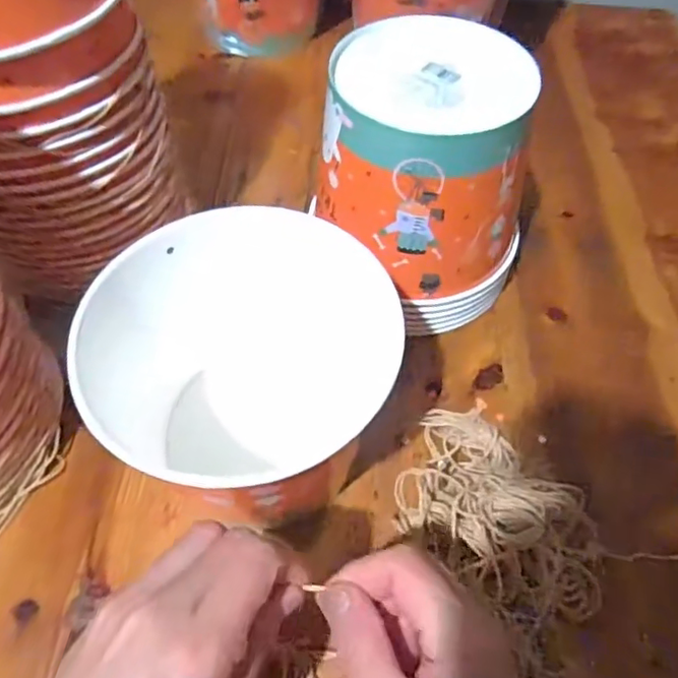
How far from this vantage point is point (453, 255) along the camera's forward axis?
0.388 m

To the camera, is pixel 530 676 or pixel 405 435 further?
pixel 405 435

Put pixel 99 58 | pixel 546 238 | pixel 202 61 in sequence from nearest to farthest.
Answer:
pixel 99 58, pixel 546 238, pixel 202 61

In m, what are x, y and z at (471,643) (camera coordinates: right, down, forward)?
(0.071, 0.163, 0.323)

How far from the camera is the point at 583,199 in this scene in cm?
53.3

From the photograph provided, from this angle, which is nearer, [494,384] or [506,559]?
[506,559]

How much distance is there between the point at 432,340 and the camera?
44.9 centimetres

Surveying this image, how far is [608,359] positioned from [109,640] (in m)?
0.373

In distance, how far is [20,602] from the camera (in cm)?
35.7

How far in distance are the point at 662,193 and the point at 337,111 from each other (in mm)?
375

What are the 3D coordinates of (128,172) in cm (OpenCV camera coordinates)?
(-14.5, -11.6, 40.3)

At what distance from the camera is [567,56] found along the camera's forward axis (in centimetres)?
68.4

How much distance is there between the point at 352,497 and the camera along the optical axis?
38.8cm

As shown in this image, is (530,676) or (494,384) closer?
(530,676)

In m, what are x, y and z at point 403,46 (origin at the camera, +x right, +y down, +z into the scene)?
(0.043, -0.195, 0.378)

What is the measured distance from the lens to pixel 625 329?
454mm

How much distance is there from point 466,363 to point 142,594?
11.11 inches

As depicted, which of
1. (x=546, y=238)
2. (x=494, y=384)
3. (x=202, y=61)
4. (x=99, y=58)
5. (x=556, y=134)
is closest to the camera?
(x=99, y=58)

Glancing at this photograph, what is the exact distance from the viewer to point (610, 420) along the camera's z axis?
415mm

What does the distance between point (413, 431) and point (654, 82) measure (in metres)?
0.554

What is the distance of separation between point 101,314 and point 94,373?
3.2 centimetres

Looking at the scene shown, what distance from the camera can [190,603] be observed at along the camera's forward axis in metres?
0.227

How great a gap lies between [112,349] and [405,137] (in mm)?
203
